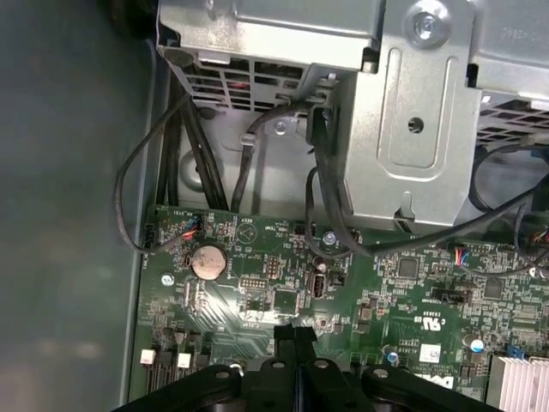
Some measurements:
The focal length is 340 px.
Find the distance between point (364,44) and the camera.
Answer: 12.5 cm
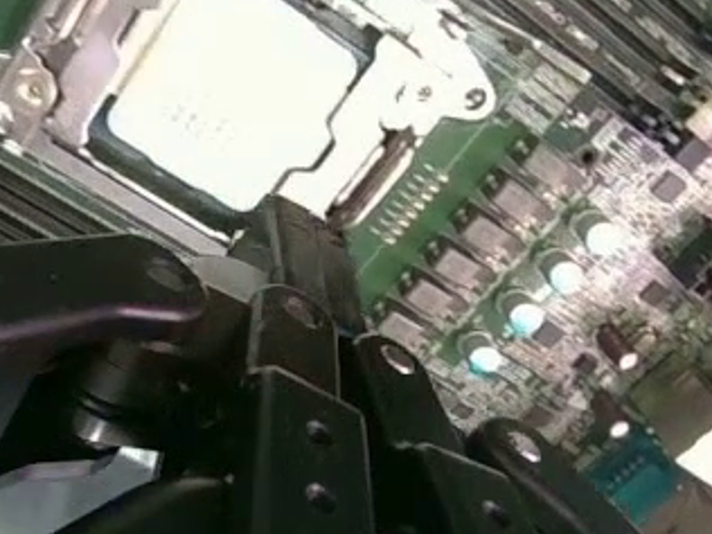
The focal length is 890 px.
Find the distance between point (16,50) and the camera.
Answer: 18.5 cm
